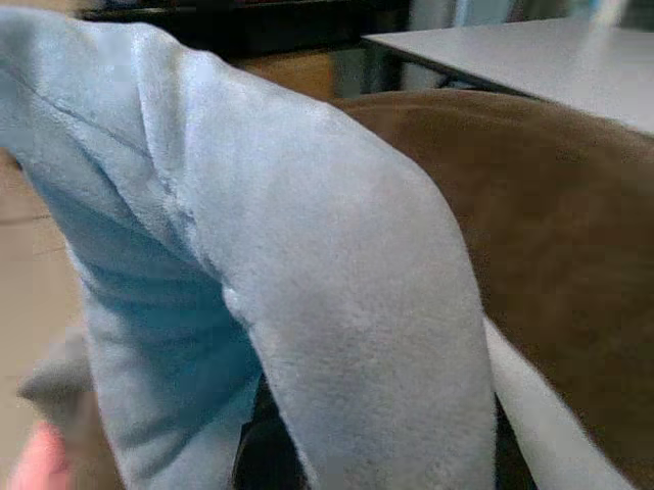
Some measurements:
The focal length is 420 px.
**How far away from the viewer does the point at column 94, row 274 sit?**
107 mm

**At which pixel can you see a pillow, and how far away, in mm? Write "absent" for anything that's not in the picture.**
column 337, row 305, 57 mm

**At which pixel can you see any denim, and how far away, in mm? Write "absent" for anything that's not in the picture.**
absent

